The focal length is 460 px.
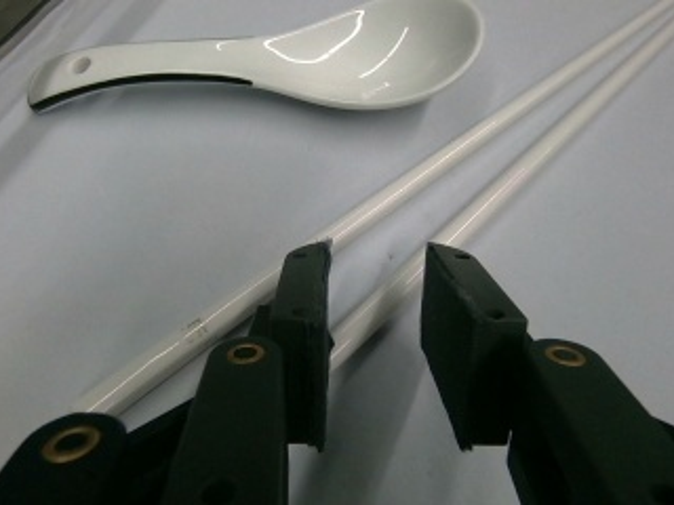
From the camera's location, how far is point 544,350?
2.47 inches

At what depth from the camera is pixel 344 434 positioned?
10.8cm

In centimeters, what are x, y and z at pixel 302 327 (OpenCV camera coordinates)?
(-0.6, 1.2, 7.4)

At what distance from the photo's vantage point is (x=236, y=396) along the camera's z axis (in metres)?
0.062

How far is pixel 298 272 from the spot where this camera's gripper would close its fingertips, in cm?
2.9

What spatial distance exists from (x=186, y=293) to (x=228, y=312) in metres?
0.012

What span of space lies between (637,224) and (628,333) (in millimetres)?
35

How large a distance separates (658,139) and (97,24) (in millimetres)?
190

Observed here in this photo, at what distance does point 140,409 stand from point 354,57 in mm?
122

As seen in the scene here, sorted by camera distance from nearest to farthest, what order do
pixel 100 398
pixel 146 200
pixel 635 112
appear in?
pixel 100 398, pixel 146 200, pixel 635 112

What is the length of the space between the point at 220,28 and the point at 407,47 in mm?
64

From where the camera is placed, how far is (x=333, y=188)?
133mm

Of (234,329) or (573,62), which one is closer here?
(234,329)

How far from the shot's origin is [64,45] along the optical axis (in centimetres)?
14.8

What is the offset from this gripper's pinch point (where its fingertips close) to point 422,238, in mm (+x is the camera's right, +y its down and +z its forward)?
(14, -10, 16)

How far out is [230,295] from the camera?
11.9cm

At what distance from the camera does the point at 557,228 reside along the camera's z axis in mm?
132

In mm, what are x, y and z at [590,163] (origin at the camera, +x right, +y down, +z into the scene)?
(79, -28, 142)

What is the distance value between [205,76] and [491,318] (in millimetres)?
108

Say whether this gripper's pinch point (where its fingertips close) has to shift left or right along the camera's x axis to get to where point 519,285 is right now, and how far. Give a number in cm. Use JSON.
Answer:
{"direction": "right", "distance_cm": 4.0}

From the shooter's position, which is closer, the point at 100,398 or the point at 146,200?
the point at 100,398

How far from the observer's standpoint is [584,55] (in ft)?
0.525

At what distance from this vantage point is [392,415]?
0.360ft

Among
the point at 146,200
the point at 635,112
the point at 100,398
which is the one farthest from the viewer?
the point at 635,112

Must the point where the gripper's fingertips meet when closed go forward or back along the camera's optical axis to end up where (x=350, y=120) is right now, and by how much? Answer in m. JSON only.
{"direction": "forward", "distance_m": 0.031}

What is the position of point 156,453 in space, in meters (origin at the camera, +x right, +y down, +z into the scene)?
(-0.024, 0.027, 0.061)

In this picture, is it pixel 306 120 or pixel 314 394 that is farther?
pixel 306 120
